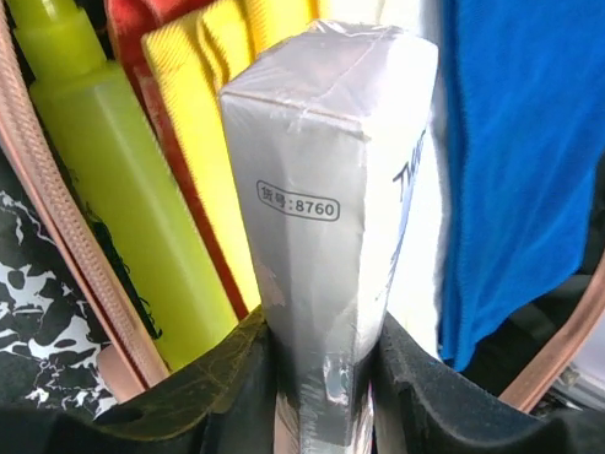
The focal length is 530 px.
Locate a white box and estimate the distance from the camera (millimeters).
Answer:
[335, 195], 86 millimeters

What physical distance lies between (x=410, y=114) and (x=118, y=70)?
0.124m

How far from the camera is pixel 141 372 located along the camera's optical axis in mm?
161

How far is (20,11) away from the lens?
0.540 feet

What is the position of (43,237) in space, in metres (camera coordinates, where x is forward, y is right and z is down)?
(0.240, -0.114, 0.005)

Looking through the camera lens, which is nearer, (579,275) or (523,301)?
(523,301)

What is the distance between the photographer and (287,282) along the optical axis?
10.3 centimetres

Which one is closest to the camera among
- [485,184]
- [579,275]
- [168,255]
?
[168,255]

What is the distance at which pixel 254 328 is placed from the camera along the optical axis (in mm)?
119

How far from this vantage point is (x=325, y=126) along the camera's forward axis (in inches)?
3.08

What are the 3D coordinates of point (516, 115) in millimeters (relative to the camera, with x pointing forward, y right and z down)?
(245, 100, -52)

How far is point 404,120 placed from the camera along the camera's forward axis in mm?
82

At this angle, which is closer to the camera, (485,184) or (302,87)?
(302,87)

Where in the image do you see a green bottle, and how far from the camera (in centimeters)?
[127, 183], 19.0 centimeters

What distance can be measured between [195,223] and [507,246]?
0.598 ft

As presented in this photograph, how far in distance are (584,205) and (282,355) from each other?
0.960ft

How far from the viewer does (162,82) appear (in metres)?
0.174

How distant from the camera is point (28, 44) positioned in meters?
0.168

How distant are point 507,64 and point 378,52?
0.503ft
